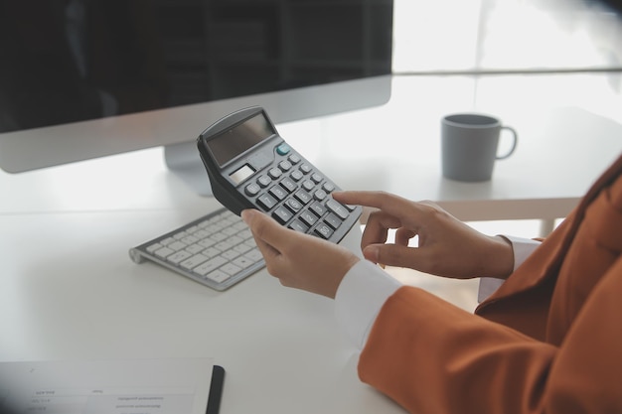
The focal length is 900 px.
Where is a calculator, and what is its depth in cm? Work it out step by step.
Position in the image: (270, 176)
Edge pixels: (205, 130), (346, 231)
Span in pixels = √((346 - 205)² + (231 - 130)²) = 173 px
True span ≈ 18.5 cm
Depth = focal length × true span / span in pixels = 900 × 18.5 / 173 = 96.2 cm
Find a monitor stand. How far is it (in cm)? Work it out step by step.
Position in the image: (188, 166)
Edge pixels: (171, 144), (210, 196)
Span in pixels = √((210 - 171)² + (196 - 144)²) = 65 px
True span ≈ 9.3 cm
Depth = focal length × true span / span in pixels = 900 × 9.3 / 65 = 128.8 cm
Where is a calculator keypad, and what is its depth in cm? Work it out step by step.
Position in the image: (299, 197)
Edge pixels: (260, 172), (349, 228)
Span in pixels = √((349 - 260)² + (228 - 172)²) = 105 px
True span ≈ 11.2 cm
Depth = focal length × true span / span in pixels = 900 × 11.2 / 105 = 96.0 cm
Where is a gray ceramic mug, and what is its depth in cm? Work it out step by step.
Position in the image: (472, 146)
Edge pixels: (443, 173), (499, 120)
Span in pixels = √((499 - 443)² + (173 - 120)²) = 77 px
True span ≈ 10.4 cm
Depth = focal length × true span / span in pixels = 900 × 10.4 / 77 = 121.6 cm
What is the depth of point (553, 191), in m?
1.185
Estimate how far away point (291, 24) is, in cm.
127.0
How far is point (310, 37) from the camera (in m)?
1.282
